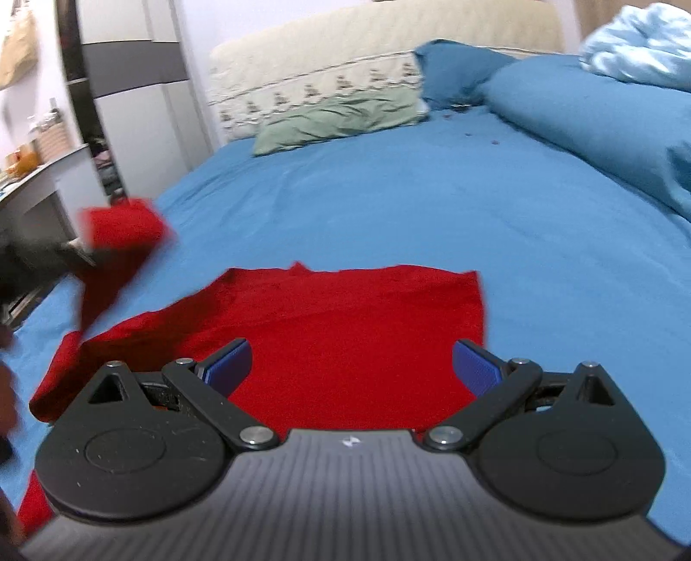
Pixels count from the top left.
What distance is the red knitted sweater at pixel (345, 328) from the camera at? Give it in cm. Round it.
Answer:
~28 centimeters.
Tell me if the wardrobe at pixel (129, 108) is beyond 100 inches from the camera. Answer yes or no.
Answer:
No.
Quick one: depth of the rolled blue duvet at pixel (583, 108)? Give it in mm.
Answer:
~437 millimeters.
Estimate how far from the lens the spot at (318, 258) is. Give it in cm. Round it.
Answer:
~40 centimeters.
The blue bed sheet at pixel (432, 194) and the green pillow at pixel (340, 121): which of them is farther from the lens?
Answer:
The green pillow.
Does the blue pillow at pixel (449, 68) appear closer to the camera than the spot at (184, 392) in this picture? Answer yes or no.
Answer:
No.
